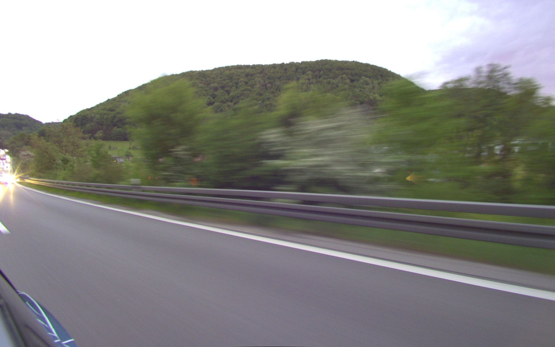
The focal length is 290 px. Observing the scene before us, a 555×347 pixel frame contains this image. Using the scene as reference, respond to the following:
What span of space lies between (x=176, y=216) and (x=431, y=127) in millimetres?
11418

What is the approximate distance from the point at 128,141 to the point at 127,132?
89.5 inches

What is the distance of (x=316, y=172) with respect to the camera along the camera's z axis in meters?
9.47

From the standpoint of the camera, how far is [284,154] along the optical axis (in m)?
11.8

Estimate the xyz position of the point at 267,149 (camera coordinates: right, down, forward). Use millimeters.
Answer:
(-252, -985, 12472)

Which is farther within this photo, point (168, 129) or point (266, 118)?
point (168, 129)

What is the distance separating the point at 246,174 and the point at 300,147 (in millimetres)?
3715

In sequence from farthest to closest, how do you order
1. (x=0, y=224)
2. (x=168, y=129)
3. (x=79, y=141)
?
(x=79, y=141), (x=168, y=129), (x=0, y=224)

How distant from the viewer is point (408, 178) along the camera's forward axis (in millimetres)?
13610

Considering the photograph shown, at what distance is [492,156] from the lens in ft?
159

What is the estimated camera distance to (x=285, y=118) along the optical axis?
13.0 m

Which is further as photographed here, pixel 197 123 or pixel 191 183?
pixel 197 123

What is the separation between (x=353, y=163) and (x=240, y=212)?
5025 millimetres

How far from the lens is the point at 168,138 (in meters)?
17.3

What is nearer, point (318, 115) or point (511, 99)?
point (318, 115)

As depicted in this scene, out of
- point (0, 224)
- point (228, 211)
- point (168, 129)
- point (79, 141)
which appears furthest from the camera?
point (79, 141)

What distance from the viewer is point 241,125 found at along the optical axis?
37.4 ft

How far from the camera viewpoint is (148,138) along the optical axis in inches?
657

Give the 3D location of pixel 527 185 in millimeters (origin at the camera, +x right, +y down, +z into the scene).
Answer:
(32717, 1630, 37030)

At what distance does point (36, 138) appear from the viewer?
60686mm

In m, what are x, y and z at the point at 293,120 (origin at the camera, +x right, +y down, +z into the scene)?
(0.96, -2.33, 13.32)

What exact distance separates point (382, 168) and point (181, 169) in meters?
10.2

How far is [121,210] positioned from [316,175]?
9.62 metres
